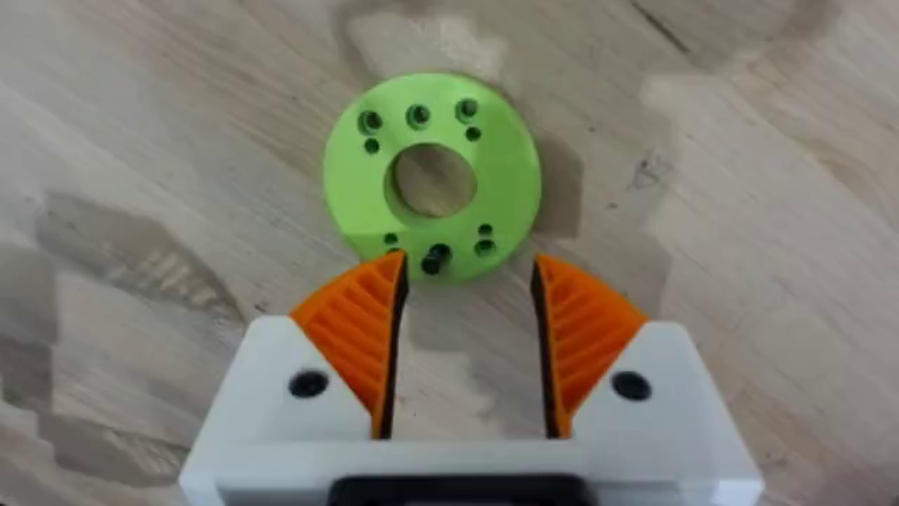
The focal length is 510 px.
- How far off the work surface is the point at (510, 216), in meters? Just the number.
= 0.020
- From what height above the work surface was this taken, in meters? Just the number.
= 0.217
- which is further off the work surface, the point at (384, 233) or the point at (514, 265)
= point at (384, 233)
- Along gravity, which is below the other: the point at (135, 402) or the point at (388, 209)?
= point at (135, 402)
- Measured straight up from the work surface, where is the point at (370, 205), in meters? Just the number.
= 0.021
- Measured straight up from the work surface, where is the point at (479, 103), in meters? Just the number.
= 0.019
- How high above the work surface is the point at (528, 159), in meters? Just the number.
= 0.019
